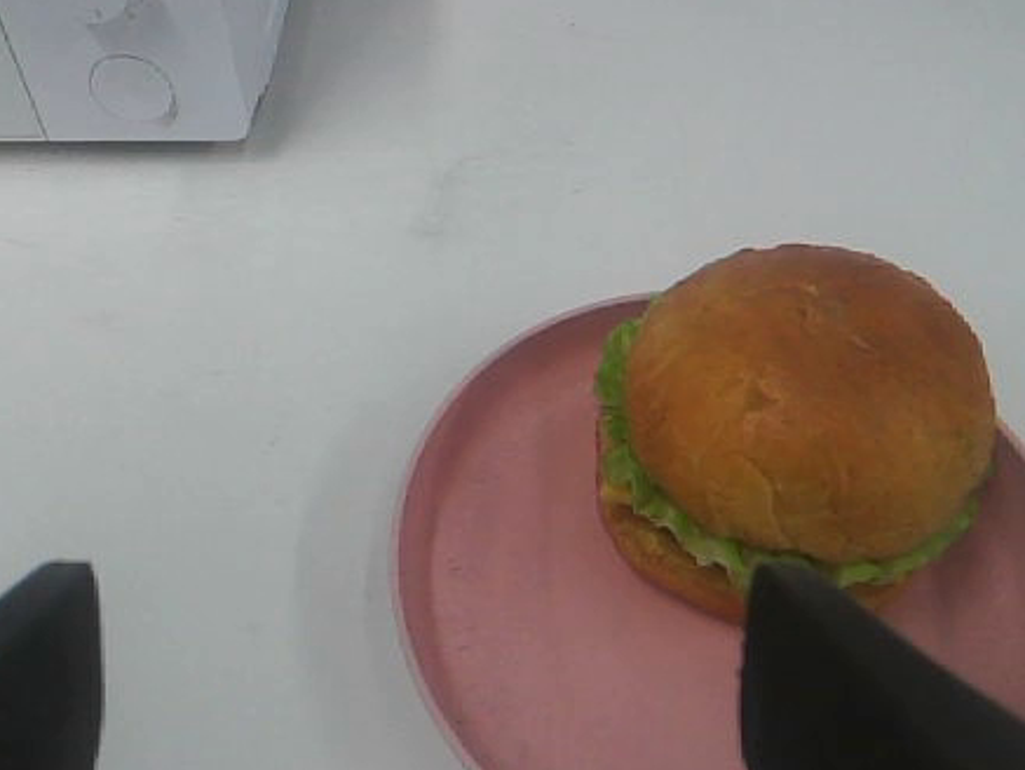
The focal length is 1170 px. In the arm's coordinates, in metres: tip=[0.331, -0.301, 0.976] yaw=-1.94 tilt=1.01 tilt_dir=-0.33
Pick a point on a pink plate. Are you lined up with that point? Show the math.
Pink plate: pixel (510, 616)
Spot straight below the gripper: below the image
Error right in the image ≈ 0.019 m
Error up in the image ≈ 0.109 m
Image right, in the arm's axes = (cos(yaw), sin(yaw)) = (cos(-1.94), sin(-1.94)) = (-0.361, -0.933)
Image up, in the arm's axes = (-sin(yaw), cos(yaw)) = (0.933, -0.361)
Move = error right × image right + error up × image up = 0.019 × (-0.361, -0.933) + 0.109 × (0.933, -0.361) = (0.095, -0.057) m
Goal = tip + move = (0.331, -0.301) + (0.095, -0.057) = (0.426, -0.358) m
Length of the move = √(0.095² + (-0.057)²) = 0.111 m
Lined up (within 0.02 m)? 0.111 ≥ 0.02, so no
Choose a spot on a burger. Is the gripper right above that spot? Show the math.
Burger: pixel (801, 421)
Spot straight below the gripper: below the image
Error right in the image ≈ 0.098 m
Error up in the image ≈ 0.127 m
Image right, in the arm's axes = (cos(yaw), sin(yaw)) = (cos(-1.94), sin(-1.94)) = (-0.361, -0.933)
Image up, in the arm's axes = (-sin(yaw), cos(yaw)) = (0.933, -0.361)
Move = error right × image right + error up × image up = 0.098 × (-0.361, -0.933) + 0.127 × (0.933, -0.361) = (0.083, -0.137) m
Goal = tip + move = (0.331, -0.301) + (0.083, -0.137) = (0.414, -0.438) m
Length of the move = √(0.083² + (-0.137)²) = 0.160 m
Lined up (within 0.02 m)? 0.160 ≥ 0.02, so no
